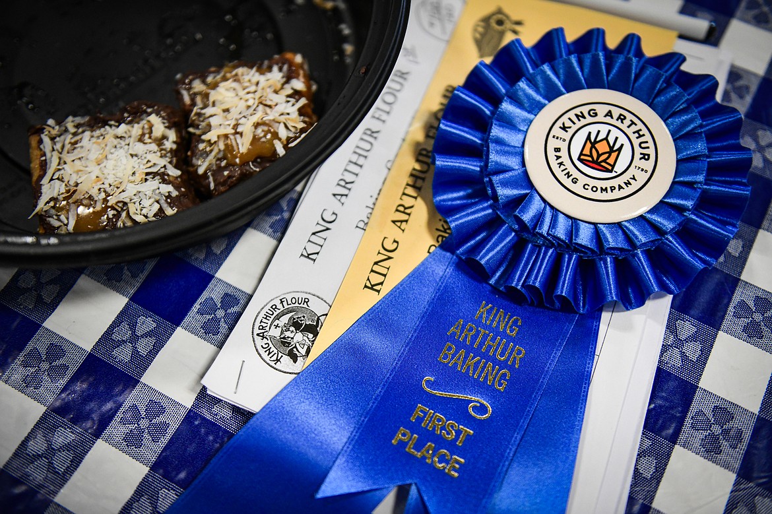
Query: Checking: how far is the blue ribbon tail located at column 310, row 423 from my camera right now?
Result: 25.0 cm.
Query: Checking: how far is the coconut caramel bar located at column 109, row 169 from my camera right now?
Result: 25.6 cm.
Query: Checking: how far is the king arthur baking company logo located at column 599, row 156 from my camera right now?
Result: 25.9 cm.
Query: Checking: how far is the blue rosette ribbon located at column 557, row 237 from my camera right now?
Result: 25.0 cm.
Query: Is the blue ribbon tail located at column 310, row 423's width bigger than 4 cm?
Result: Yes.
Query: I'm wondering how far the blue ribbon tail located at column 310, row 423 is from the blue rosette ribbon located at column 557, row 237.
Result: 11.0 cm.
